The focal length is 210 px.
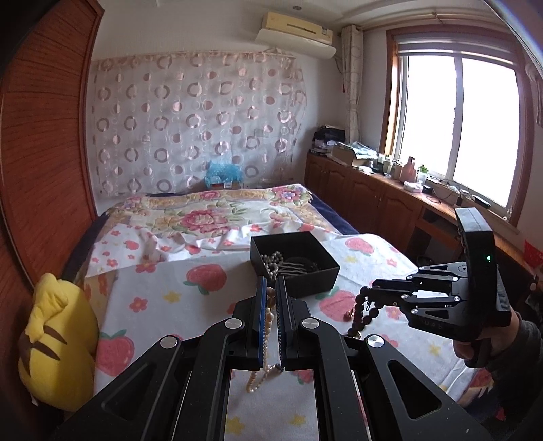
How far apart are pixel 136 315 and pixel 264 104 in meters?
2.150

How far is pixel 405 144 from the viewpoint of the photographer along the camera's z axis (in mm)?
1674

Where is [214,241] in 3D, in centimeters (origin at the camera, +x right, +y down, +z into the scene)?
(-26.1, 5.0, 94.2)

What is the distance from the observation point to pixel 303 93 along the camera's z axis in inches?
75.80

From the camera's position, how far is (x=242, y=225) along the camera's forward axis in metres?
1.126

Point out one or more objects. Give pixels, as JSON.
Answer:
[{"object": "dark bead bracelet", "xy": [365, 307]}]

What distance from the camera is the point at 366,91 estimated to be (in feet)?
5.698

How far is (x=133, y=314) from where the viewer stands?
268mm

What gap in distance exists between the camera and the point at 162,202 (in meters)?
1.257

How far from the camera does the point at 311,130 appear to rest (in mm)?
2185

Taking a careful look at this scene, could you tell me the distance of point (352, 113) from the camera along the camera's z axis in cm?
187.0

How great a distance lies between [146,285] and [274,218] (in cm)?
94.3

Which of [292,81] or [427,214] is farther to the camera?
[292,81]

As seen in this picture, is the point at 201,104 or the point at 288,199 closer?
the point at 288,199

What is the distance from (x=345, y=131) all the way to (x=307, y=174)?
697 mm

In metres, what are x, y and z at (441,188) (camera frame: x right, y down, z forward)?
(1.355, -0.338, 1.230)

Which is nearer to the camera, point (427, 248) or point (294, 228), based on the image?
point (294, 228)

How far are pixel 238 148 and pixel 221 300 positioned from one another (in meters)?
1.983
